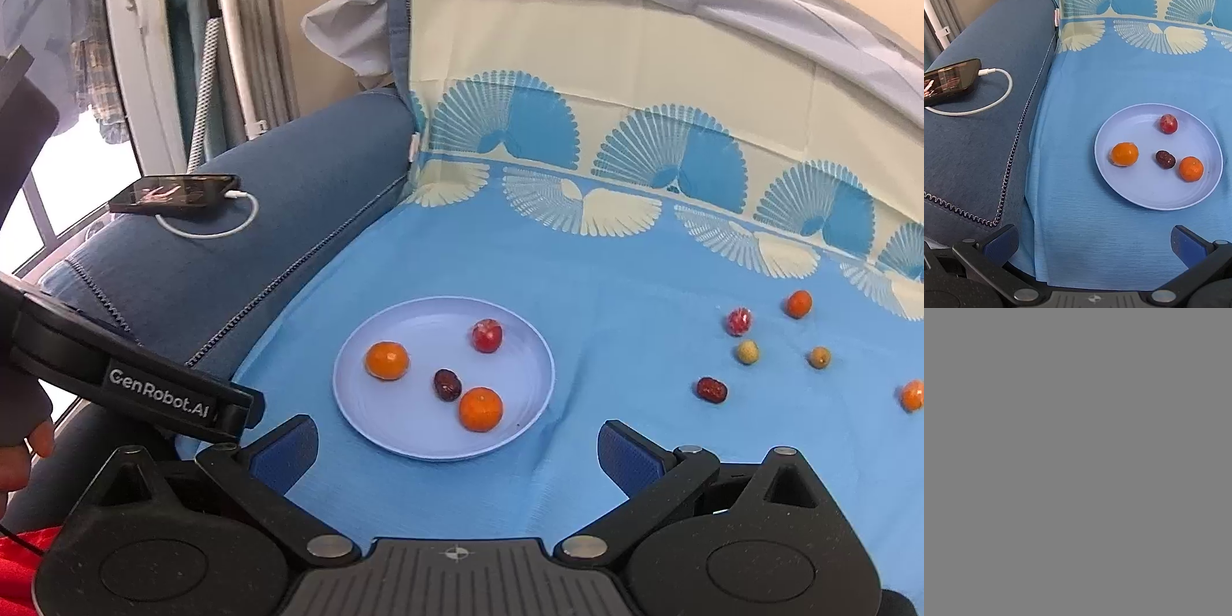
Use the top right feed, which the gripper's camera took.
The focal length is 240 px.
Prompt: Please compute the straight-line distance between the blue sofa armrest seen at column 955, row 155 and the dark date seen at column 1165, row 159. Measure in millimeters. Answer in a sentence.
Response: The distance from the blue sofa armrest seen at column 955, row 155 to the dark date seen at column 1165, row 159 is 276 mm.

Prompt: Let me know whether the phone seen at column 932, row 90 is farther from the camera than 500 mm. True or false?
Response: False

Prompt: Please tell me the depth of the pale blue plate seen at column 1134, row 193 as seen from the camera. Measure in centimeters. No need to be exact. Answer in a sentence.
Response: In camera coordinates, the pale blue plate seen at column 1134, row 193 has a depth of 31 cm.

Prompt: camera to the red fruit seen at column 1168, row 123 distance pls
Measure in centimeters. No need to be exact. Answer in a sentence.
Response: The estimated depth of the red fruit seen at column 1168, row 123 from the camera is 35 cm.

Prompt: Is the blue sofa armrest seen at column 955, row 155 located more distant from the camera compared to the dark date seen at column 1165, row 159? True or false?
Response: False

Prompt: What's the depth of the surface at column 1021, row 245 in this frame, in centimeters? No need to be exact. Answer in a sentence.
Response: From the viewpoint of this photo, the surface at column 1021, row 245 is 28 cm away.

